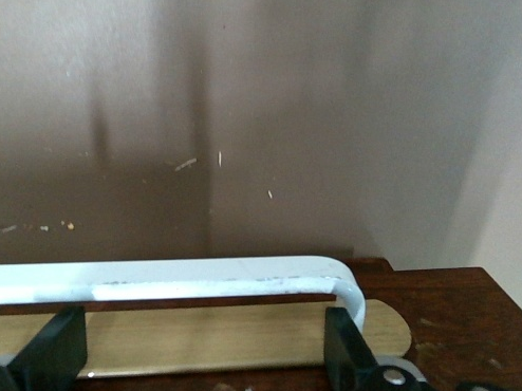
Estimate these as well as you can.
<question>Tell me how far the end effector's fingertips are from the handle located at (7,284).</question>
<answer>7.5cm</answer>
